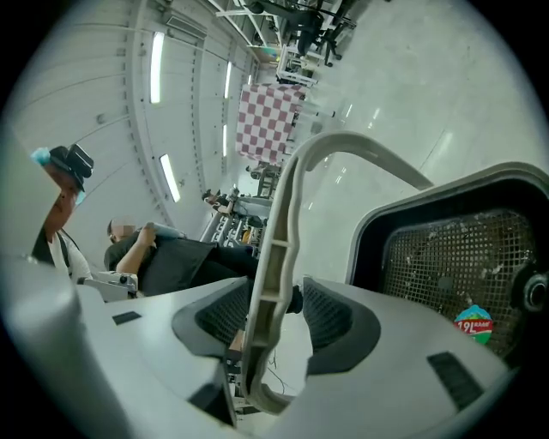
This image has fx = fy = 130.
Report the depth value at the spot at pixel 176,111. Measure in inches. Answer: 63.8 inches
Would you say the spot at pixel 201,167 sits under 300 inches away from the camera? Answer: Yes
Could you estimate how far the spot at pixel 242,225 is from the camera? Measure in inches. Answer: 126.1 inches
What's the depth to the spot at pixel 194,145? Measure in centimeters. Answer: 252.6 centimeters
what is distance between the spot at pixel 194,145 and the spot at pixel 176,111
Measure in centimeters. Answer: 94.8 centimeters
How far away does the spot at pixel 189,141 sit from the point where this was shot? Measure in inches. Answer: 91.3 inches
